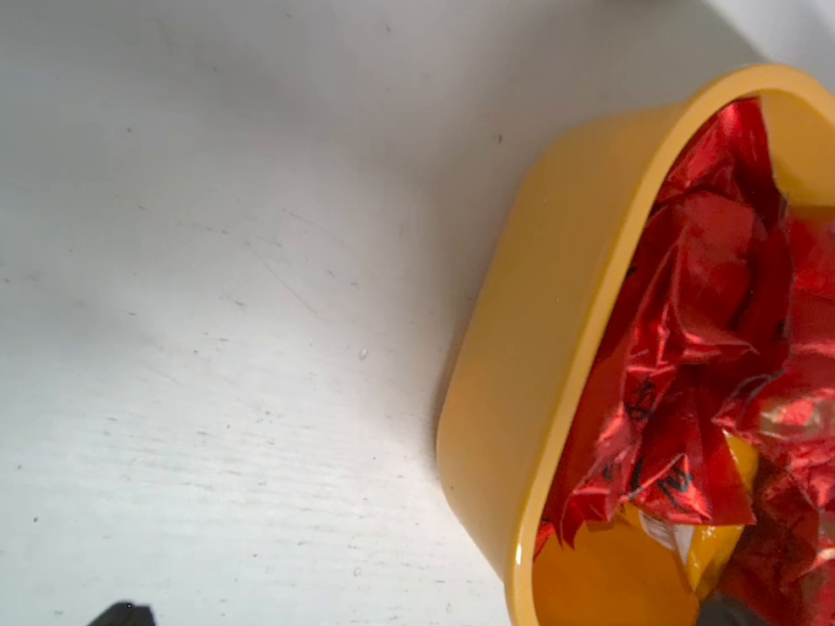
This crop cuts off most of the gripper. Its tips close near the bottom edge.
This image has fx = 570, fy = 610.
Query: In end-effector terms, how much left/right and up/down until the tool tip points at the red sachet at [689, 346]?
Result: Right by 0.059 m, up by 0.022 m
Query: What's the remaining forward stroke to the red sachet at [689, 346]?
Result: 0.048 m
